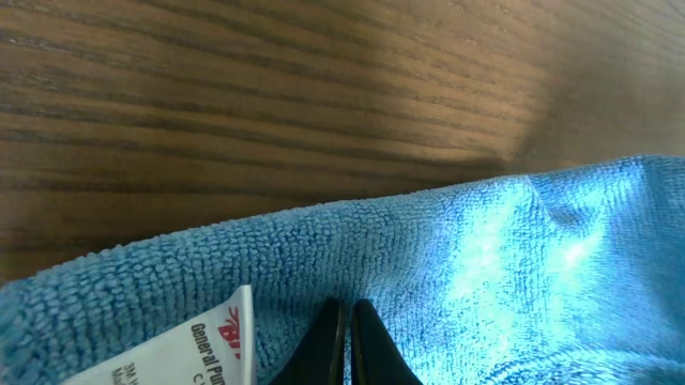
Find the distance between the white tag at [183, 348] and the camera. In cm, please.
7.4 cm.
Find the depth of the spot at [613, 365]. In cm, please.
16.3 cm.
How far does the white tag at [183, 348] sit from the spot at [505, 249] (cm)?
10.5 cm.
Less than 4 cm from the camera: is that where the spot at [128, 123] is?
No.
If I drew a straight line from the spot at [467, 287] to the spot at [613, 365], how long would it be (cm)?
10.9 cm.
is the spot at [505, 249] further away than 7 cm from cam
Yes.
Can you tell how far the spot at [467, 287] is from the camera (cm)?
11.7 cm.
